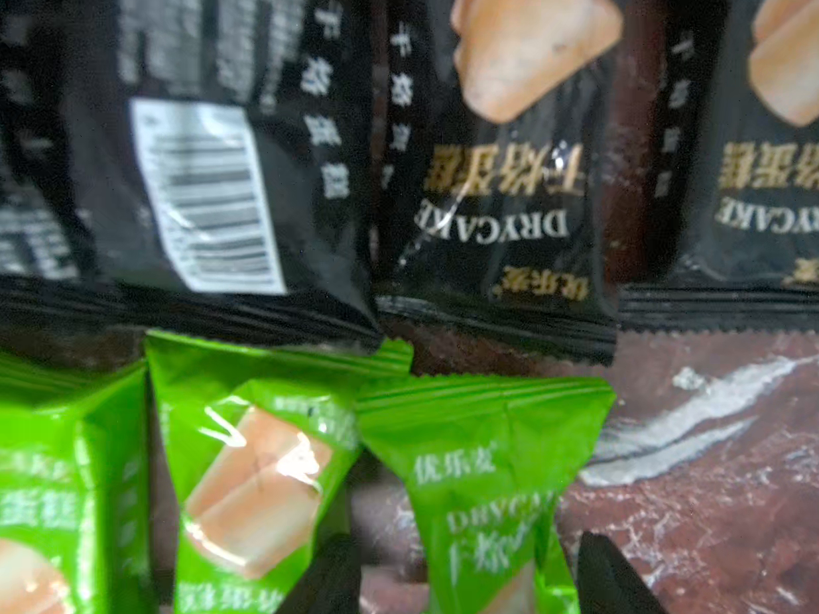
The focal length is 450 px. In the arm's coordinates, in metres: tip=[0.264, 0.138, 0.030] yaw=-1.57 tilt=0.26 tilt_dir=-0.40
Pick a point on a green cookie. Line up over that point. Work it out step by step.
Green cookie: pixel (481, 461)
Going straight down, the gripper lands at: (469, 557)
Offset right in the picture: about 0.001 m
Offset up in the picture: about 0.025 m
Picture right, in the arm's axes = (cos(yaw), sin(yaw)) = (cos(-1.57), sin(-1.57)) = (0.001, -1.000)
Picture up, in the arm's axes = (-sin(yaw), cos(yaw)) = (1.000, 0.001)
Move = offset right * picture right + offset up * picture up = 0.001 * (0.001, -1.000) + 0.025 * (1.000, 0.001) = (0.025, -0.001) m
Goal = tip + move = (0.264, 0.138) + (0.025, -0.001) = (0.289, 0.137) m
Length of the move = sqrt(0.025^2 + (-0.001)^2) = 0.025 m
Lined up to begin with (within 0.02 m)? 0.025 >= 0.02, so no
